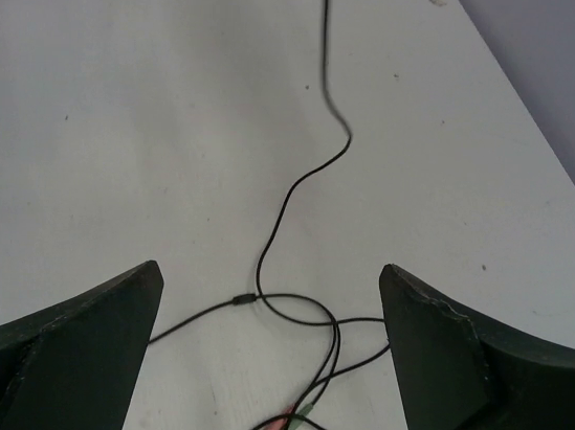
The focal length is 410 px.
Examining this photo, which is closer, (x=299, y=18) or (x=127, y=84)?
(x=127, y=84)

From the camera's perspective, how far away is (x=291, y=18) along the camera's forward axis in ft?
1.87

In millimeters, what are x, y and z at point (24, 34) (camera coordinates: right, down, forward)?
(-282, -195, 443)

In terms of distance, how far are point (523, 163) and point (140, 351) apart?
1.906ft

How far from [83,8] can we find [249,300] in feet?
1.29

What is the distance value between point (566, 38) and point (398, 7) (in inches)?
9.43

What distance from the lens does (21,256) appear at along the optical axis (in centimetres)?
33.8

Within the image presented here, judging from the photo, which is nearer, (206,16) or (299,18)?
(206,16)

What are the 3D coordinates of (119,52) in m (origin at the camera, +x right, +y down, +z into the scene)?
(-0.189, -0.182, 0.464)

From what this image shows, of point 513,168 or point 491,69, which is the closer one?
point 513,168

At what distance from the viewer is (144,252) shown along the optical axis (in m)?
0.37

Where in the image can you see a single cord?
(263, 254)

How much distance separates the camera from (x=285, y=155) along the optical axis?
46.0cm

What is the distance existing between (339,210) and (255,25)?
0.924 ft

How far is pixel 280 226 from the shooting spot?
418mm

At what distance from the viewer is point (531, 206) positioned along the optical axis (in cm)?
52.8

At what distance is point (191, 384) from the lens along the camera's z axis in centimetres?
32.8

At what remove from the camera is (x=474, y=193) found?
20.16 inches
